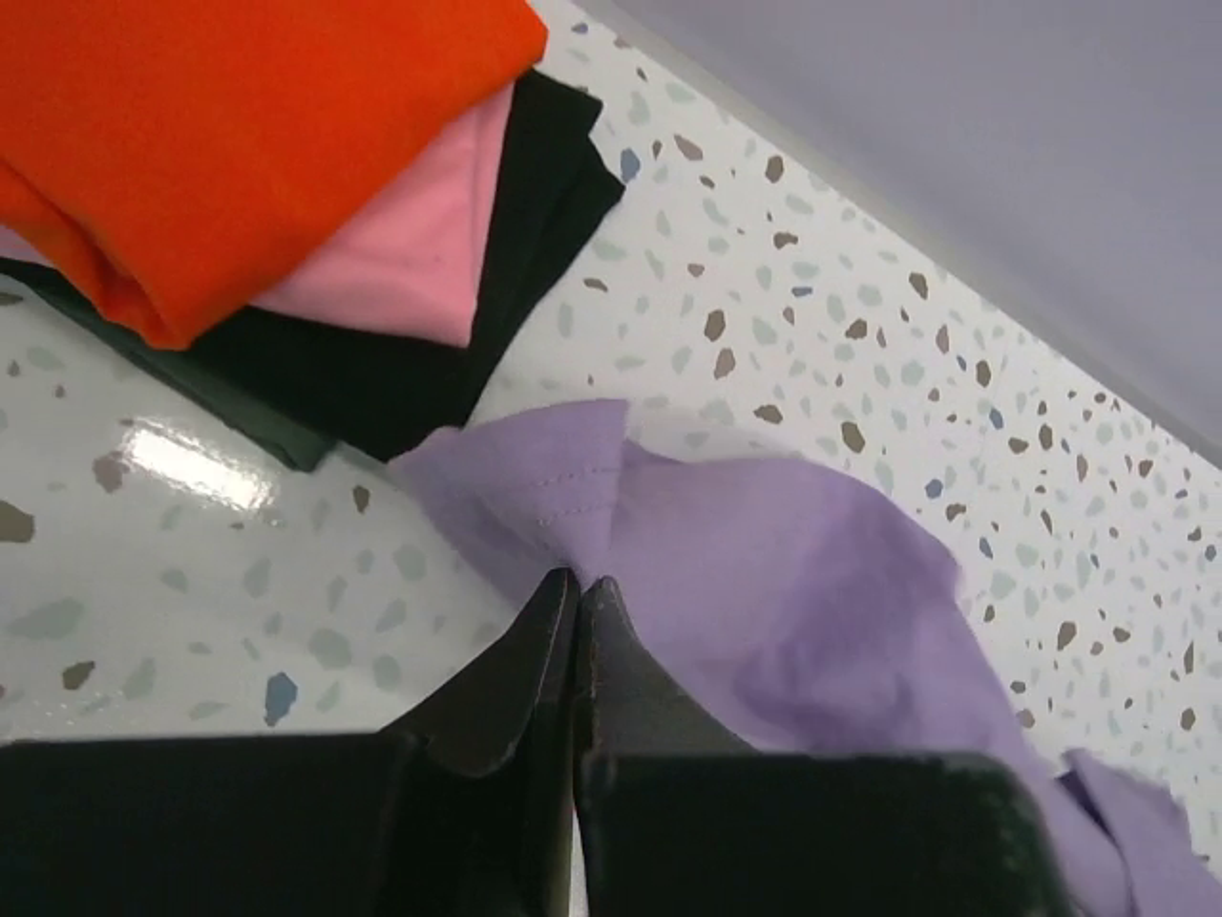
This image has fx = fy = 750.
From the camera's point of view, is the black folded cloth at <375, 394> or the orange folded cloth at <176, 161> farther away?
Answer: the black folded cloth
